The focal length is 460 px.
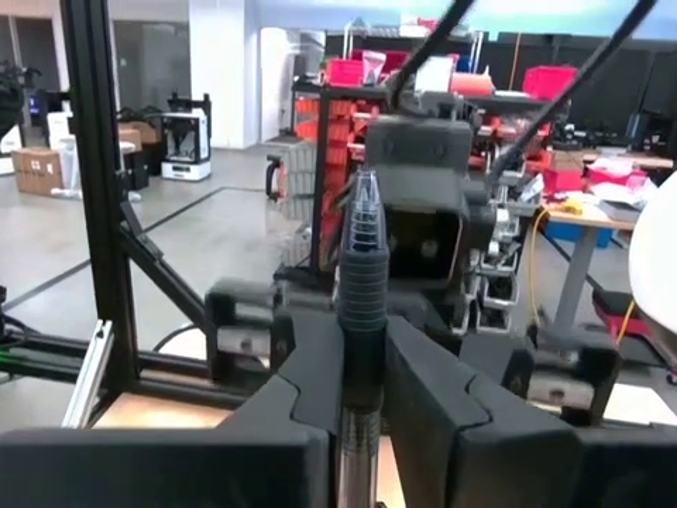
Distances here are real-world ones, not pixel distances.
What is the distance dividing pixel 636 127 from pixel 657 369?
2.267m

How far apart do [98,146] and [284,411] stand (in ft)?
1.666

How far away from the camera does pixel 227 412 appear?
56.9 centimetres

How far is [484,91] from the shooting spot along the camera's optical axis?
6.172ft

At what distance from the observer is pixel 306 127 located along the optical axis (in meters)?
2.501

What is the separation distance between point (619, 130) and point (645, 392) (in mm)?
3855

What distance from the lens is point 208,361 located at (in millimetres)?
227

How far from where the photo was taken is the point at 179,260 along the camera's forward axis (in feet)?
9.658

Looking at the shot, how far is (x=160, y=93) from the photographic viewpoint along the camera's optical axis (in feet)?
17.071

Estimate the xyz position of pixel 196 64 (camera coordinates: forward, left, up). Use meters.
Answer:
(5.138, 1.636, 2.184)

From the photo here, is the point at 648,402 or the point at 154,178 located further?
the point at 154,178

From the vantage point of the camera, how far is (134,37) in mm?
4992

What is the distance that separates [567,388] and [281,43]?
220.36 inches

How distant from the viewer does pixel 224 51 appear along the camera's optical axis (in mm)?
5116

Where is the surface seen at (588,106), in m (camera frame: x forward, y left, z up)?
(3.842, -2.056, 1.215)

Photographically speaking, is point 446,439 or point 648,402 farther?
point 648,402

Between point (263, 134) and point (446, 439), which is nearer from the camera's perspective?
point (446, 439)

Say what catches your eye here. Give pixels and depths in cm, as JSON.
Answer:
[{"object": "dark ribbed pen", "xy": [361, 268], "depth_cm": 9.4}, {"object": "dark slim pen", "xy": [361, 305], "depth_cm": 9.6}]
